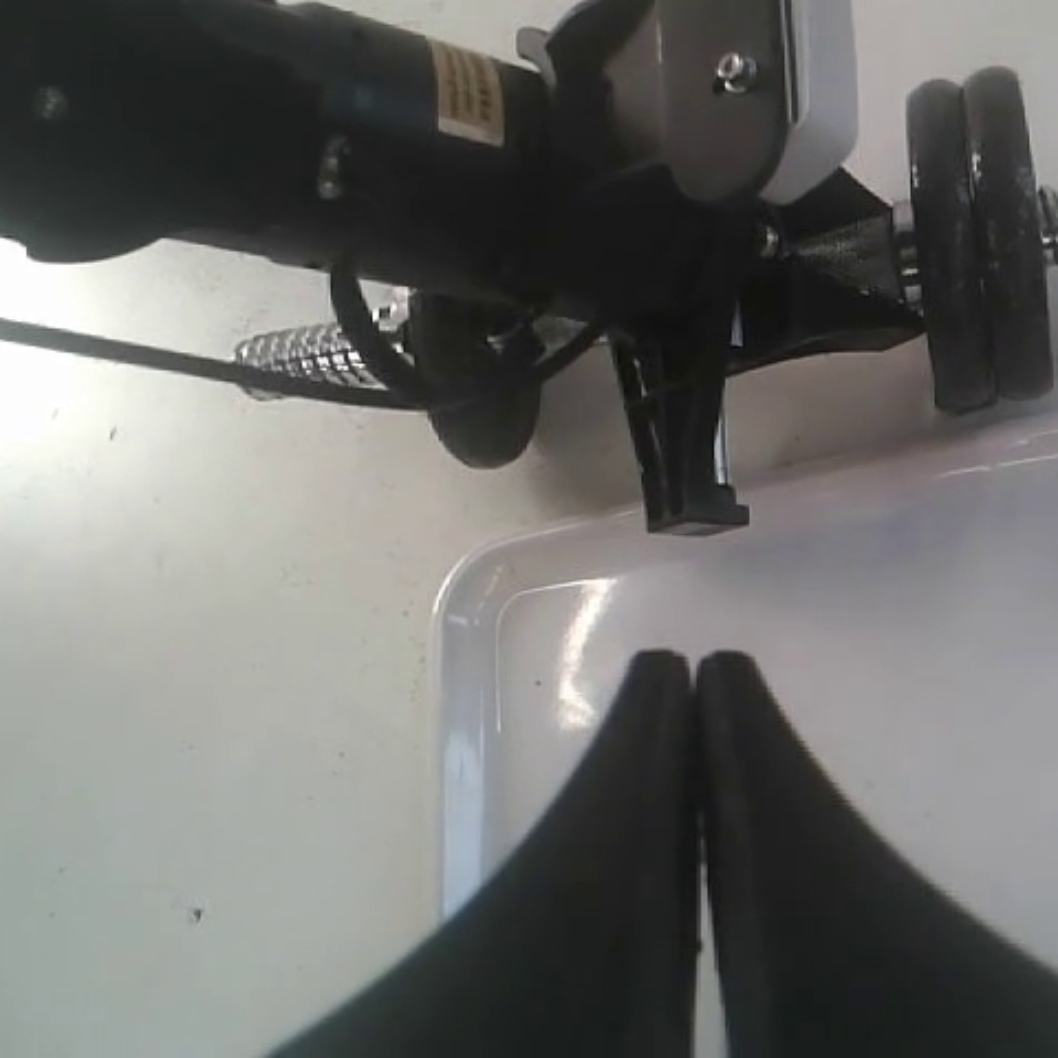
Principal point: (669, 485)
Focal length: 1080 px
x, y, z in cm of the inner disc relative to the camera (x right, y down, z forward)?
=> (6.8, -6.1, 27.6)
